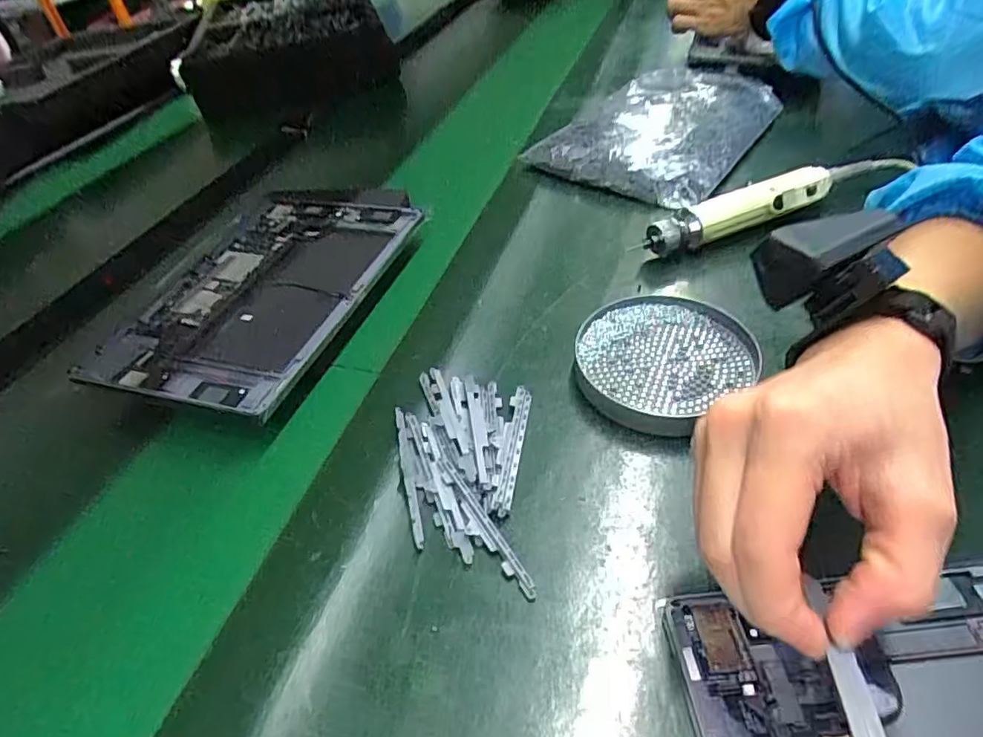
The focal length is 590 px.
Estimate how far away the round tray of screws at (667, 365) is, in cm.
39.2
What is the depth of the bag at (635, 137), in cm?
64.6
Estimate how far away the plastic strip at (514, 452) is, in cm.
34.9
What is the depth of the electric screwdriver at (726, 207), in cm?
49.8
